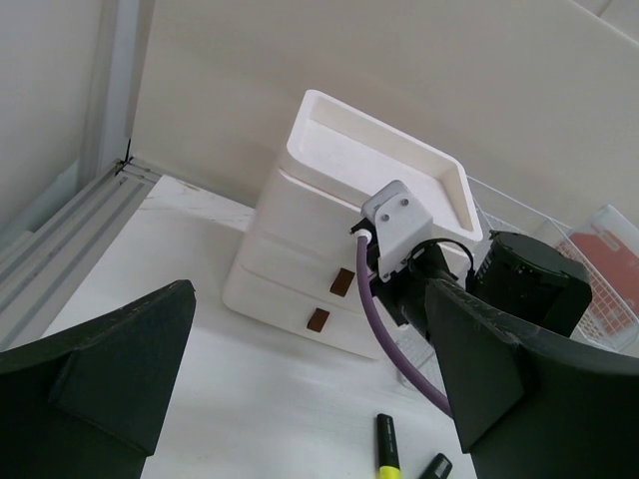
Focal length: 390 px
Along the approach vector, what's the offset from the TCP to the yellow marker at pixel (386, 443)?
~3.2 cm

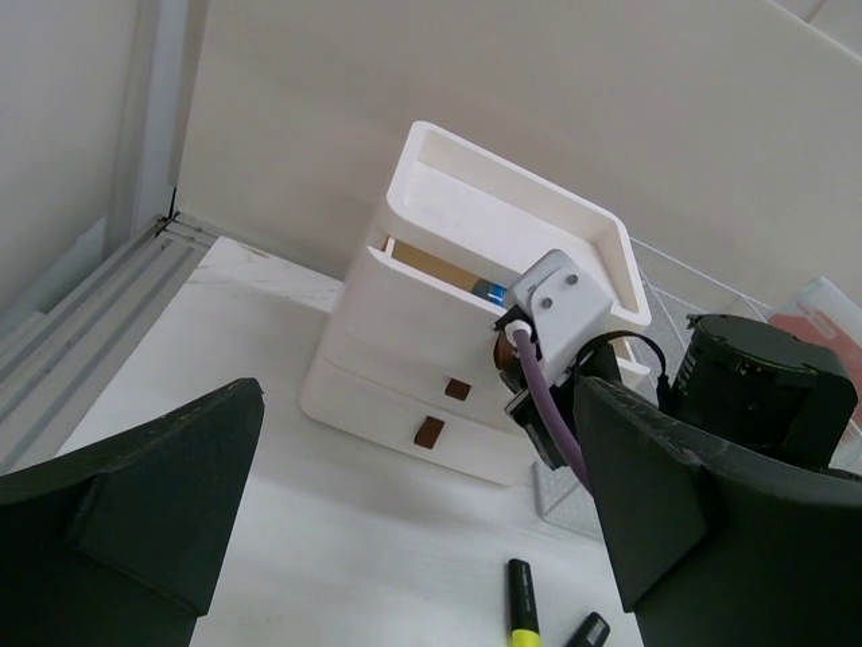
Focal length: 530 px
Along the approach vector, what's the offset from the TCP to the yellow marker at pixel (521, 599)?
~3.2 cm

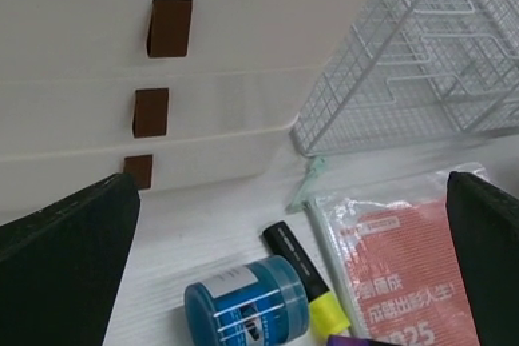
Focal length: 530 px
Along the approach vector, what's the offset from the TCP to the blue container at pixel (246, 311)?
~4.3 cm

